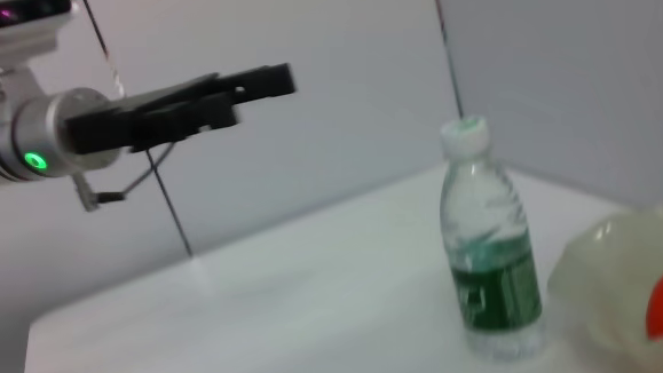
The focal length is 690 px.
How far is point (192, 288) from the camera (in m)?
0.778
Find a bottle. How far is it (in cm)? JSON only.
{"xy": [491, 261], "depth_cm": 47.0}
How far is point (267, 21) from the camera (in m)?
0.821
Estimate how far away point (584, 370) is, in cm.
48.1
